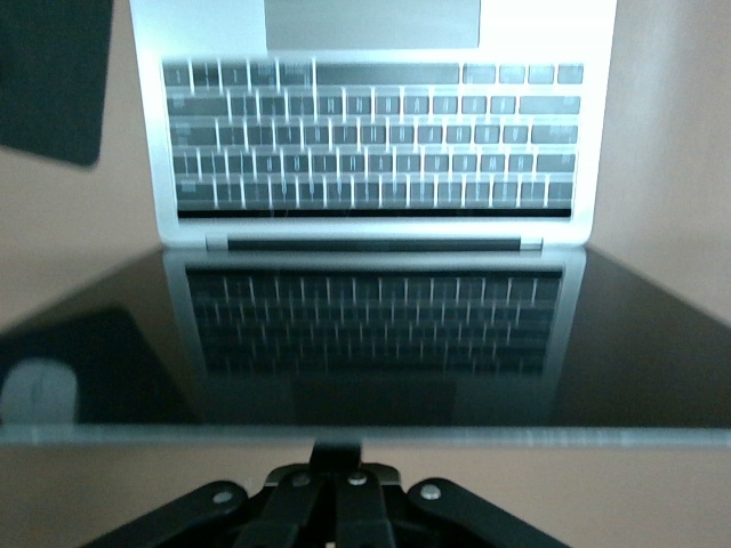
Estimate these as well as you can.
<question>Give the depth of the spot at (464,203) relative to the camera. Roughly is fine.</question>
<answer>12 in</answer>
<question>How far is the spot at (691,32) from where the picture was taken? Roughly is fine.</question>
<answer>11 in</answer>
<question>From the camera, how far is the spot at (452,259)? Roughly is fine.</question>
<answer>11 in</answer>
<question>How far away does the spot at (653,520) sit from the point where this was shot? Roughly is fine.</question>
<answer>14 in</answer>
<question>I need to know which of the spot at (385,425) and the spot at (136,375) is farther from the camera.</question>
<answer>the spot at (136,375)</answer>
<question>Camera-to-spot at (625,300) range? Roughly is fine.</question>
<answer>8 in</answer>
